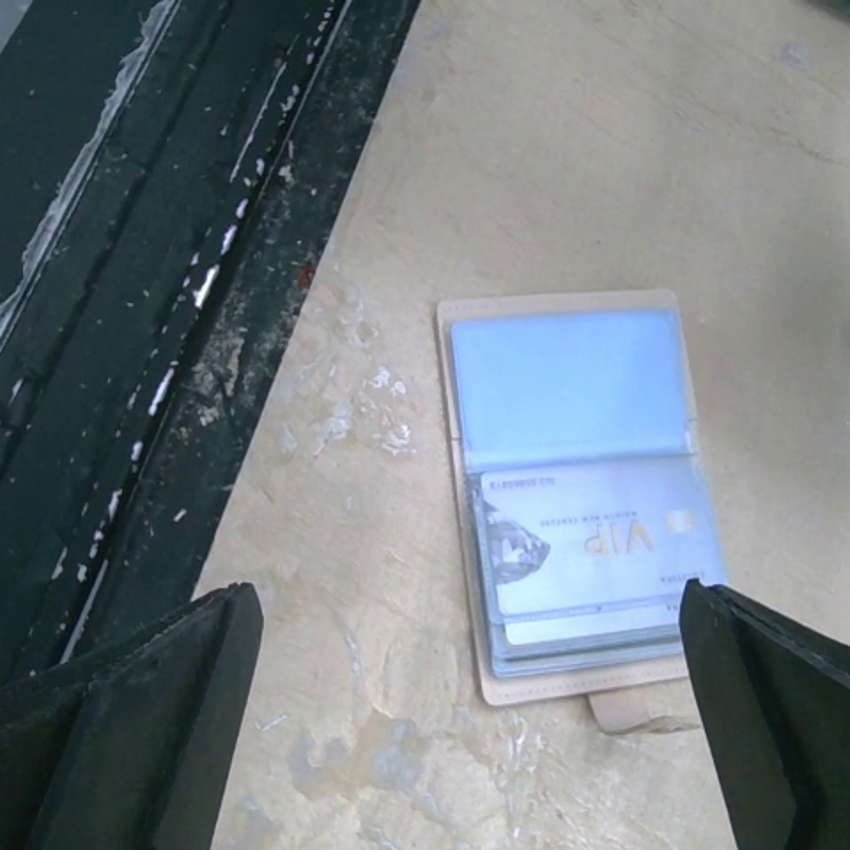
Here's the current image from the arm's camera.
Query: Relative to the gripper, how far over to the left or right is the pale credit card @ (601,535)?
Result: 4.9 cm to the right
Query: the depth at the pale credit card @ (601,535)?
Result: 29.1 cm
